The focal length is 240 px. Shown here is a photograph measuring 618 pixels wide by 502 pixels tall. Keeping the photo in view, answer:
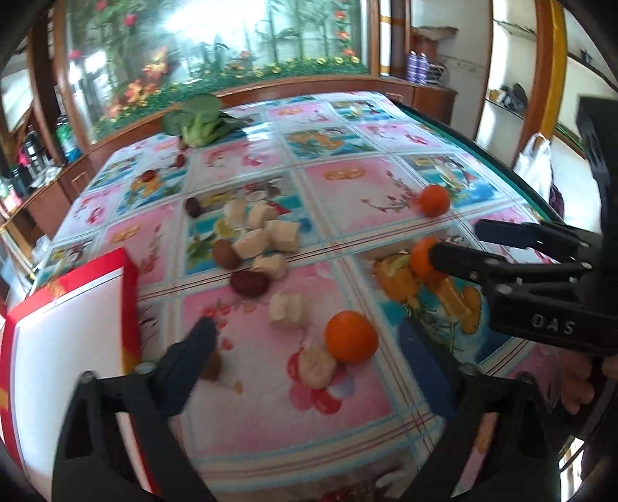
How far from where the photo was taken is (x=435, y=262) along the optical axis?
5.33 inches

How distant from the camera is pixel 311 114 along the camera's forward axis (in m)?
0.451

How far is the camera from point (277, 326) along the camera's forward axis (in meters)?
0.154

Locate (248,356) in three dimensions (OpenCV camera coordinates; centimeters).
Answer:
(-3.8, 6.7, 14.3)

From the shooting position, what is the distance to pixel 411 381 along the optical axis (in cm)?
12.3

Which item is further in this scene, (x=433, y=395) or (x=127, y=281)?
(x=127, y=281)

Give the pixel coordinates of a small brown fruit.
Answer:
(213, 365)

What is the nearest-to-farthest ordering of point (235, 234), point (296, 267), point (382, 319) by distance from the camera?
1. point (382, 319)
2. point (296, 267)
3. point (235, 234)

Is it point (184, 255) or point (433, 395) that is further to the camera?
point (184, 255)

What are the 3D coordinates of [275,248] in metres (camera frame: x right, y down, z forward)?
(-0.025, -0.005, 0.191)

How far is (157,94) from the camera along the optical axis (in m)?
0.864

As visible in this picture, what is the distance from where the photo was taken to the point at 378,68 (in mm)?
1077

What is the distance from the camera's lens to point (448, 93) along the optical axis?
1.098 metres

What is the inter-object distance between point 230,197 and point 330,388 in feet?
0.732

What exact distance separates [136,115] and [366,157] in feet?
4.299

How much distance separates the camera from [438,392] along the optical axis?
0.063 m

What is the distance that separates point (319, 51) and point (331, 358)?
4.941 feet

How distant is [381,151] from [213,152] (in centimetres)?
27.6
